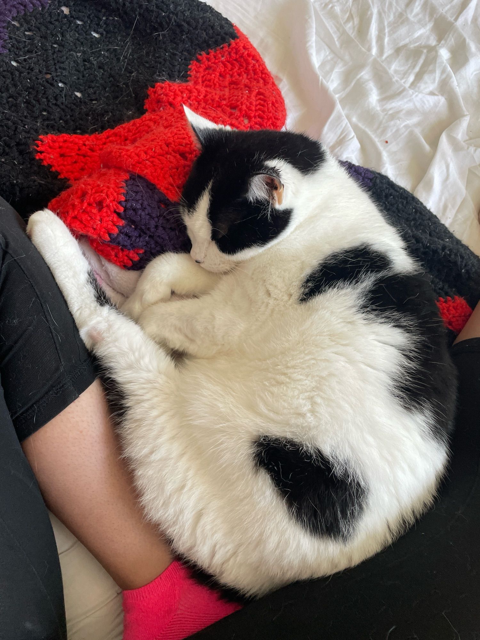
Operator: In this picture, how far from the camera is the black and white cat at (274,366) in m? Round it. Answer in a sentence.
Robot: Measured from the camera, the black and white cat at (274,366) is 0.35 metres away.
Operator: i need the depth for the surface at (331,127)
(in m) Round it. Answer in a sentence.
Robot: The surface at (331,127) is at a depth of 0.52 metres.
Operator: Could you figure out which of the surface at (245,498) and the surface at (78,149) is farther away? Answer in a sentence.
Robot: Of the two, the surface at (245,498) and the surface at (78,149), the farther is the surface at (78,149).
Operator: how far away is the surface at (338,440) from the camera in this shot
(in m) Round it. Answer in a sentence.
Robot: The surface at (338,440) has a depth from the camera of 0.31 metres.
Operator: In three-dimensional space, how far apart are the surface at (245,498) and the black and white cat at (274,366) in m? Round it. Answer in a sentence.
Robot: Taking depth into account, the surface at (245,498) and the black and white cat at (274,366) are 0.10 metres apart.
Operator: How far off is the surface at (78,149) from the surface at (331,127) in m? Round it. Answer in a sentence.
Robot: From the surface at (331,127) to the surface at (78,149) it is 0.28 metres.
